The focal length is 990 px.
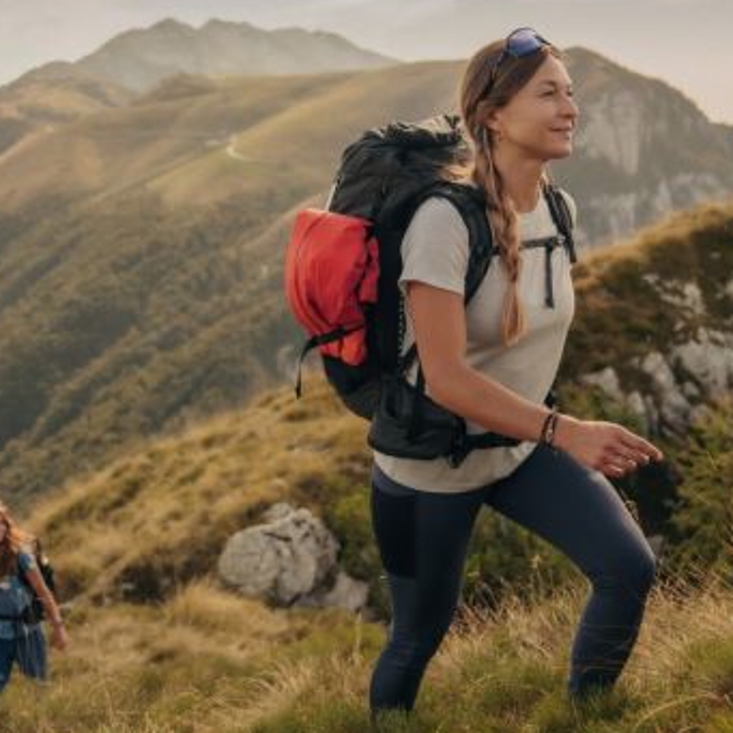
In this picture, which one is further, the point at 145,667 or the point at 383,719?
the point at 145,667

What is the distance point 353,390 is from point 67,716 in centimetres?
393

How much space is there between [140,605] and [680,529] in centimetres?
842

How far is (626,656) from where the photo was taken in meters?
3.87

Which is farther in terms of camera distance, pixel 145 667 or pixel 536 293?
pixel 145 667

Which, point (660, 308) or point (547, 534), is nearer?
point (547, 534)

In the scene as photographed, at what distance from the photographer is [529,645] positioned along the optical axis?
17.6ft

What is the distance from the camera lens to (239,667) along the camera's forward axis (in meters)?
8.81

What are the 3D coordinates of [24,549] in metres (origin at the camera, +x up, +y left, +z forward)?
(-1.70, 3.19, 9.29)

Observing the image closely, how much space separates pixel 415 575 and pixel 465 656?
1795 mm

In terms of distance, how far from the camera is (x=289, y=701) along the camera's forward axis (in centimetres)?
530

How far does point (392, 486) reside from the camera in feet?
12.3

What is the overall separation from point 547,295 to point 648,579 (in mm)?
1068

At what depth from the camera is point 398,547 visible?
3823mm

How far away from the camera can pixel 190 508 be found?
15962 millimetres

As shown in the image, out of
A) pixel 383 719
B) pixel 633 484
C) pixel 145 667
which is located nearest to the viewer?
pixel 383 719

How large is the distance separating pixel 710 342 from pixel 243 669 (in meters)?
14.3

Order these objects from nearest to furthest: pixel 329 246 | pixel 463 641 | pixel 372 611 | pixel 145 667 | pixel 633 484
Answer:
pixel 329 246 → pixel 463 641 → pixel 145 667 → pixel 372 611 → pixel 633 484

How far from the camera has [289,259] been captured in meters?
3.60

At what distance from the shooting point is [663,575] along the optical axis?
1199 centimetres

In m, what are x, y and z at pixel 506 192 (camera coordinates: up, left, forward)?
(0.62, -0.50, 3.53)

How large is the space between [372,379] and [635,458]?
972mm

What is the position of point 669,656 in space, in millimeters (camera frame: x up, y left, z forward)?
(-1173, -1228, 4150)
